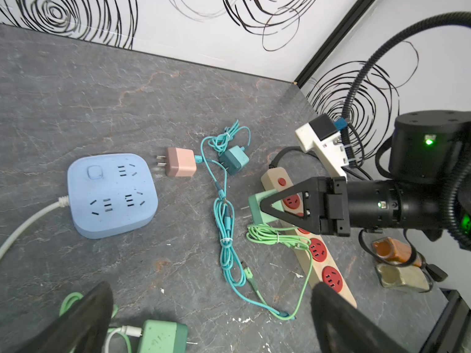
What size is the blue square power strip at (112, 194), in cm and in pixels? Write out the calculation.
Real size ≈ 10.0 cm
Edges: (105, 154), (119, 233)
Size in pixels = sqrt((119 - 105)^2 + (233 - 154)^2) = 80 px
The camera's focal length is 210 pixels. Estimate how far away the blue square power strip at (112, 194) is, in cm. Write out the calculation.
Distance = focal length * real size / size in pixels = 210 * 10.0 / 80 = 26.2 cm
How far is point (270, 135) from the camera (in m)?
0.53
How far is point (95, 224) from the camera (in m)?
0.23
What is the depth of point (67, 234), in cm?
24.2
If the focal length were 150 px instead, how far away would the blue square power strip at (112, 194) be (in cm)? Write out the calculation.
Distance = focal length * real size / size in pixels = 150 * 10.0 / 80 = 18.8 cm
